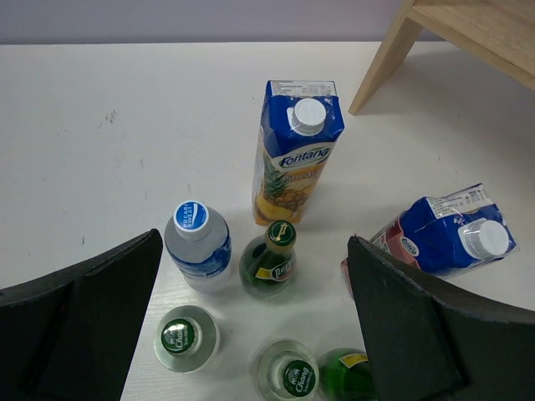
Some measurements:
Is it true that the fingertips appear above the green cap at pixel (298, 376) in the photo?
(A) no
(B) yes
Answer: (B)
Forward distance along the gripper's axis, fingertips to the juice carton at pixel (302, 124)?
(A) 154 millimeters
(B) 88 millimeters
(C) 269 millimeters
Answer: (A)
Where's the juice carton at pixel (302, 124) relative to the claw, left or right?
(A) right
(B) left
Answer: (A)
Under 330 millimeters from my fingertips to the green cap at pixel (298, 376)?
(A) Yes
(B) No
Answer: (A)
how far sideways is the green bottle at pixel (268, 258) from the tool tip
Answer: Right: 7 millimeters
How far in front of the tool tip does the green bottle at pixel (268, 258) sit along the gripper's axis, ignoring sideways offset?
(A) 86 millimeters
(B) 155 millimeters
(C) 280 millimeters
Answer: (A)
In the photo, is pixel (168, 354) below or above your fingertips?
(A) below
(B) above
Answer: (A)
